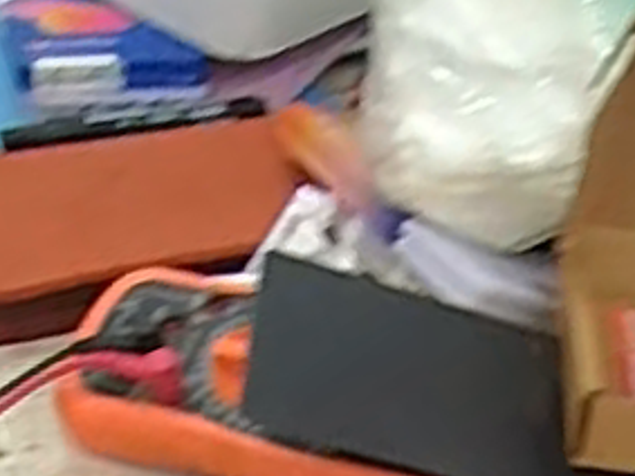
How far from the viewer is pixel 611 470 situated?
1.538 feet

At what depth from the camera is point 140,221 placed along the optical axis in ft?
2.120

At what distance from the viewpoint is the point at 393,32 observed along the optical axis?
2.016 feet

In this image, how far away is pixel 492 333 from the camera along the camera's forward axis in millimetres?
504

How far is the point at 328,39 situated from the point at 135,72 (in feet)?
0.400

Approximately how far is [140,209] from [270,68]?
0.517 feet

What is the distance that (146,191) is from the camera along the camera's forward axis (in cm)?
67.1

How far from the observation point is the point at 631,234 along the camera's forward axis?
0.516 meters

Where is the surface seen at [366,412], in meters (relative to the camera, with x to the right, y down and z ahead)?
(0.018, 0.064, 0.496)

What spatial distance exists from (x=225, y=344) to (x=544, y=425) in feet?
0.416

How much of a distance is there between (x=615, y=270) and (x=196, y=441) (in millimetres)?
176

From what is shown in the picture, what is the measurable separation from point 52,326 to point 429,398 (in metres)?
0.184

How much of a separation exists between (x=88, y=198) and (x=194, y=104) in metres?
0.133

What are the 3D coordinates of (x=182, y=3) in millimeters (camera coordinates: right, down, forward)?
(-74, -130, 770)

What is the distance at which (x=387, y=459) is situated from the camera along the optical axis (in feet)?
1.591

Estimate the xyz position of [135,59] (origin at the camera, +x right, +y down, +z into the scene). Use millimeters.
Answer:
(-97, -95, 745)

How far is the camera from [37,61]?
0.731 metres

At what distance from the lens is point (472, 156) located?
562mm
